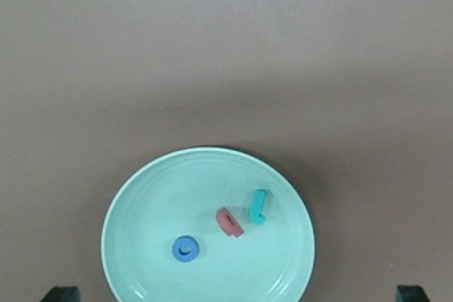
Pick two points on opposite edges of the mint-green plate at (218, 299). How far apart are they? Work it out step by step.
Real size ≈ 19.6 cm
Edges: (102, 247), (313, 247)
Size in the image = 313 - 102 = 211 px
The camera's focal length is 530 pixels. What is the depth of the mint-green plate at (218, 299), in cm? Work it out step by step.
Depth = focal length × real size / size in the image = 530 × 19.6 / 211 = 49.2 cm
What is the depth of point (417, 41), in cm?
49.5
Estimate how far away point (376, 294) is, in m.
0.53
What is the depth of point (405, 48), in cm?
49.6
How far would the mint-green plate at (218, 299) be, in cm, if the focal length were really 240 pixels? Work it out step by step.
Depth = focal length × real size / size in the image = 240 × 19.6 / 211 = 22.3 cm
